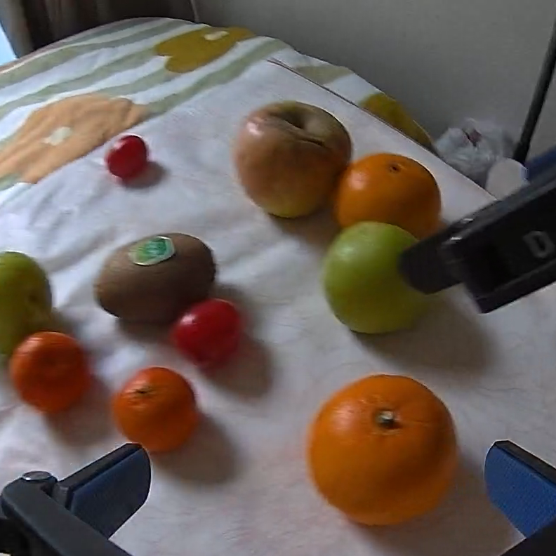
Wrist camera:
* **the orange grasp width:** 5 centimeters
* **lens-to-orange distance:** 17 centimeters
